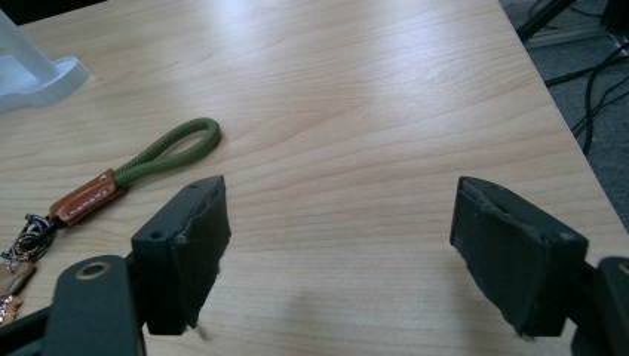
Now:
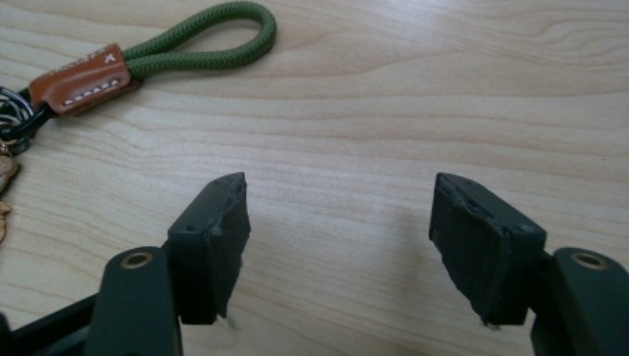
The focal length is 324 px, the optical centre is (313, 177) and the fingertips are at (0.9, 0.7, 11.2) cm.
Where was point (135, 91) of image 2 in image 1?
[122, 197]
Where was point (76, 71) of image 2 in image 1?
[80, 191]
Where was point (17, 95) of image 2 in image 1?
[43, 218]
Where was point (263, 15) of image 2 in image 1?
[208, 123]
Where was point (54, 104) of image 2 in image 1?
[62, 216]
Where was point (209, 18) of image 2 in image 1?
[173, 135]
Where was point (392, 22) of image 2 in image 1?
[307, 103]
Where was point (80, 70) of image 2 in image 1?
[83, 189]
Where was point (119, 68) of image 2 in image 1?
[108, 182]
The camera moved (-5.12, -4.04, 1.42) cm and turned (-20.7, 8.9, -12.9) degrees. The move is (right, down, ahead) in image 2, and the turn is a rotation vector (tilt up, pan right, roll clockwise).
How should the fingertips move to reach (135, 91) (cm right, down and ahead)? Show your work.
Match in image 1: (122, 197)
Lens distortion: small
With the camera's turn undone = (122, 197) rotated by (20.7, -8.9, 12.9) degrees = (43, 13)
Parallax in x = 43 - 135 = -92 px
Pixels from centre = 43 - 313 = -270 px
Depth = (focal length * move right - pixels from centre * move ahead) / parallax = (324 * (-5.12) - (-270) * 1.42) / (-92) = (-1658.88 - (-383.4)) / (-92) = -1275.48 / (-92) = 13.9 cm
Right of the camera = (x - centre x) * depth / focal length = (135 - 313) * 13.9 / 324 = -7.6 cm
Down from the camera = (y - centre y) * depth / focal length = (91 - 177) * 13.9 / 324 = -3.7 cm
Offset = (right, down, depth) - fingertips = (-7.6, -3.7, 13.9) - (0.9, 0.7, 11.2) = (-8.5, -4.4, 2.7) cm
Would the fingertips close on that exact spot? no
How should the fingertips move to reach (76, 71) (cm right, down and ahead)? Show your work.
Match in image 1: (80, 191)
Lens distortion: small
With the camera's turn undone = (80, 191) rotated by (20.7, -8.9, 12.9) degrees = (-16, -10)
Parallax in x = -16 - 76 = -92 px
Pixels from centre = -16 - 313 = -329 px
Depth = (focal length * move right - pixels from centre * move ahead) / parallax = (324 * (-5.12) - (-329) * 1.42) / (-92) = (-1658.88 - (-467.18)) / (-92) = -1191.7 / (-92) = 13.0 cm
Right of the camera: about -9.7 cm
Down from the camera: about -4.3 cm
Offset = (right, down, depth) - fingertips = (-9.7, -4.3, 13.0) - (0.9, 0.7, 11.2) = (-10.6, -5.0, 1.8) cm
Would the fingertips close on that exact spot? no
